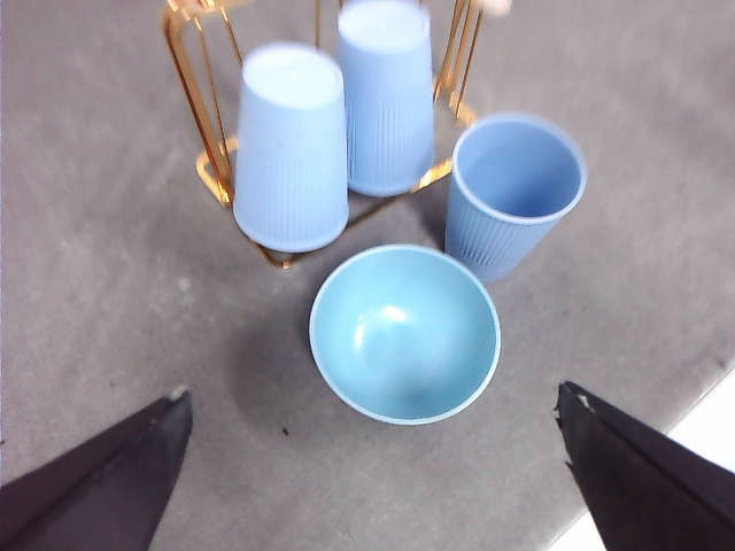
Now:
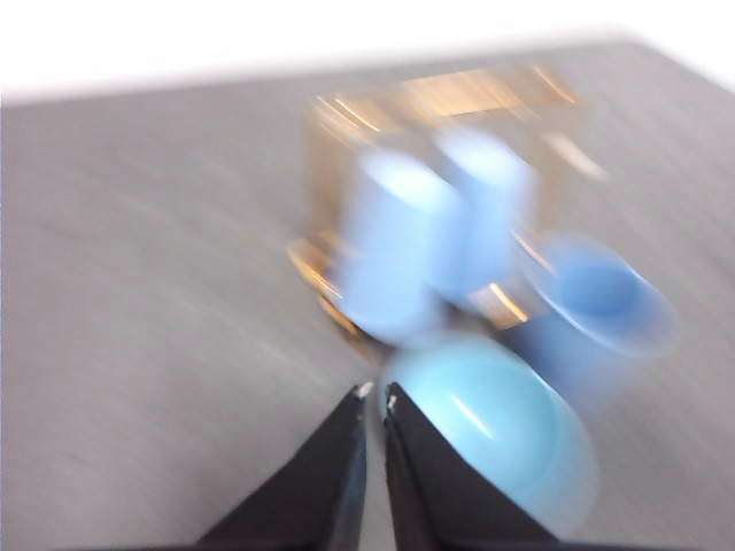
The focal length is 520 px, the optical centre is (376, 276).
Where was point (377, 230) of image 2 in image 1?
[260, 146]
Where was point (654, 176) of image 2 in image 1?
out of view
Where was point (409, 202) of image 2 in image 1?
[288, 110]
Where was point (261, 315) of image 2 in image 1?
[166, 244]
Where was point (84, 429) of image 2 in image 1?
[4, 408]
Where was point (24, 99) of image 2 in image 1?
out of view
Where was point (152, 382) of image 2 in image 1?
[63, 344]
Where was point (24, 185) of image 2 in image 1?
out of view
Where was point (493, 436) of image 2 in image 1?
[427, 334]
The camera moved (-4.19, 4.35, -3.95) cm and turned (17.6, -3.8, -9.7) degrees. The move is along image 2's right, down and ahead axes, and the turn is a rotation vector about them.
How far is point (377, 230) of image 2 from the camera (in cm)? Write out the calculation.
Match in image 1: (260, 146)
Lens distortion: small
Corrected for the turn = (260, 146) rotated by (-17.6, 3.8, 9.7) degrees = (308, 294)
Disparity in x = 308 − 377 = -69 px
Pixels from centre = 308 − 376 = -68 px
Depth = (focal length × move right − pixels from centre × move ahead) / disparity = (520 × (-4.19) − (-68) × (-3.95)) / (-69) = (-2178.8 − 268.6) / (-69) = -2447.4 / (-69) = 35.5 cm
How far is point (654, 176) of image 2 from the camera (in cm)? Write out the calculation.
Match in image 1: out of view, so can't triangulate
Estimated depth ≈ 67.5 cm
